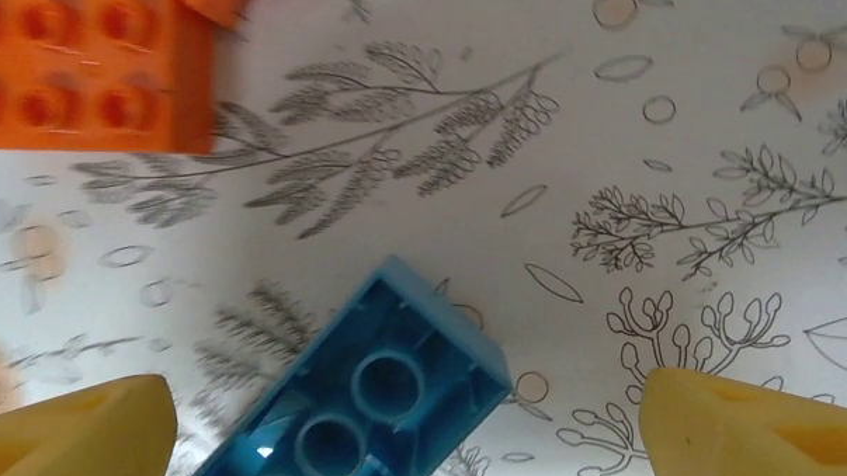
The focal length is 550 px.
Question: If I put my fingers on the left side of the blue lego at (x=402, y=378), from the camera's view, are they between the blue lego at (x=402, y=378) and the orange lego at (x=58, y=69)?
a) yes
b) no
Answer: a)

Question: Mirror the photo across its vertical centre line. From the orange lego at (x=58, y=69), which way is the blue lego at (x=402, y=378) now, right or left?
a) right
b) left
Answer: b)

